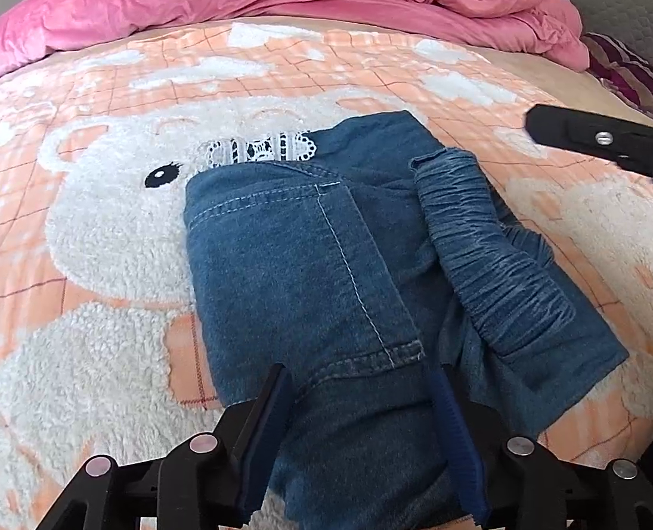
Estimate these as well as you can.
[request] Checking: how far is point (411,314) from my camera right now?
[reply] The camera is 5.1 inches from point (411,314).
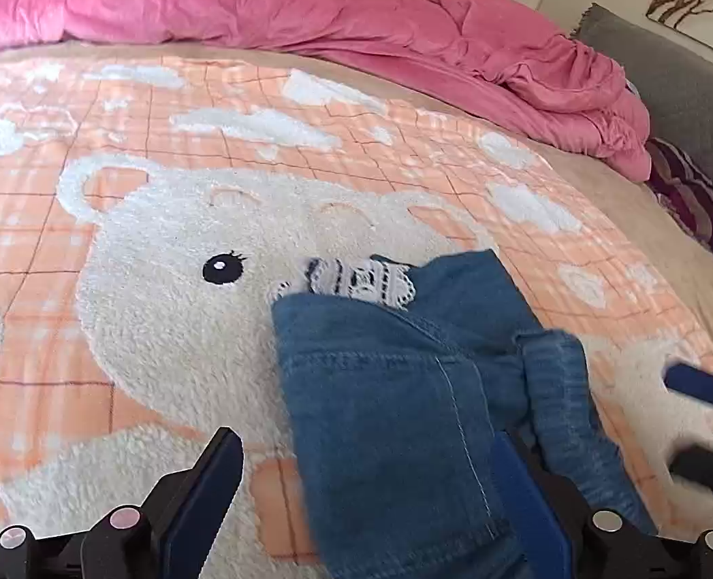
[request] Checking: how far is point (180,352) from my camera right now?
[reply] The camera is 7.8 inches from point (180,352).
